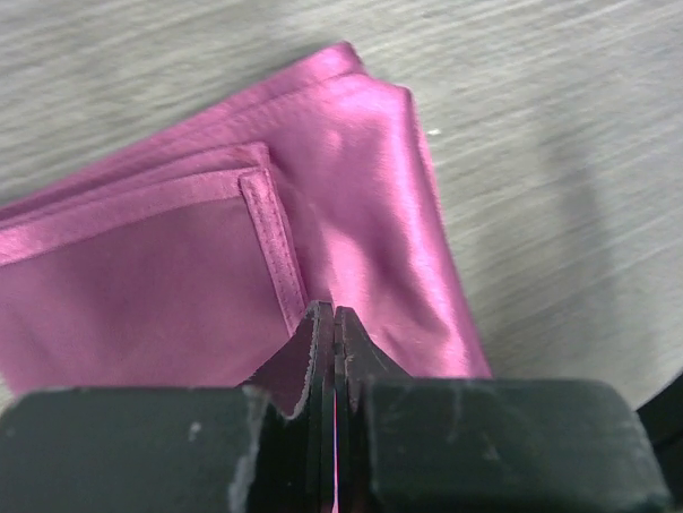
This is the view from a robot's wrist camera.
In terms of distance to the camera, between the surface at (x=593, y=204) and the surface at (x=157, y=343) the larger belongs to the surface at (x=593, y=204).
The surface at (x=89, y=301) lies at roughly 0.140 metres from the camera.
Checking the surface at (x=9, y=434) against the surface at (x=238, y=45), the farther from the camera turns out to be the surface at (x=238, y=45).
The estimated depth of the surface at (x=59, y=91) from the camera is 0.129 metres.
Judging by eye, the surface at (x=161, y=61) is 0.133 metres from the camera.
